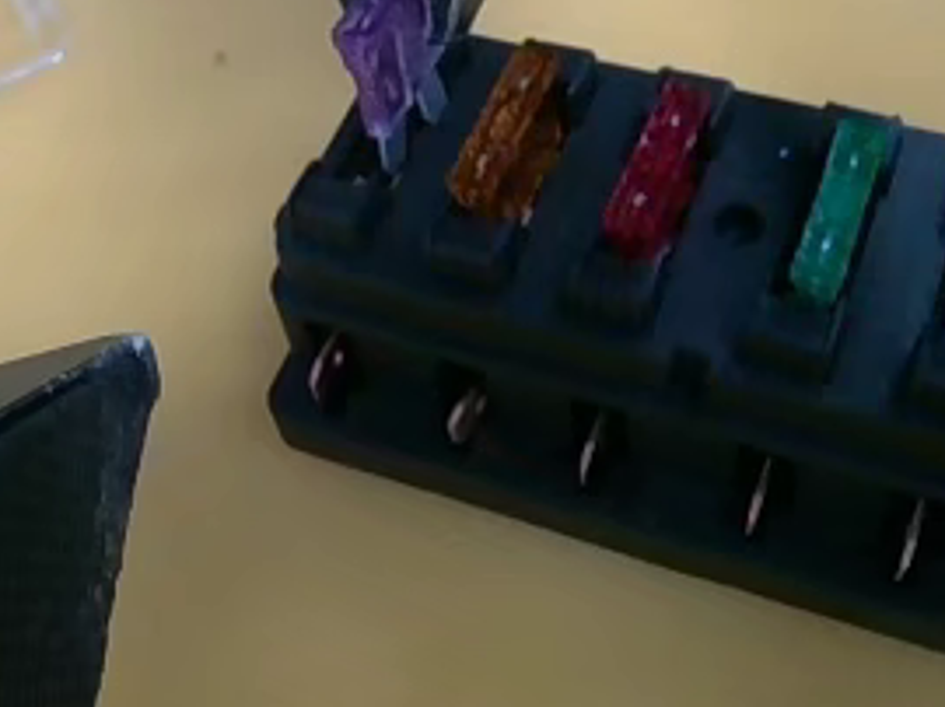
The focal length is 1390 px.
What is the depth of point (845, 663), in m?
0.14
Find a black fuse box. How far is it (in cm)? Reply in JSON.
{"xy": [873, 474], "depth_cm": 12.9}
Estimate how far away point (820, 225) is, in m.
0.13
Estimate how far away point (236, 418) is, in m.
0.17
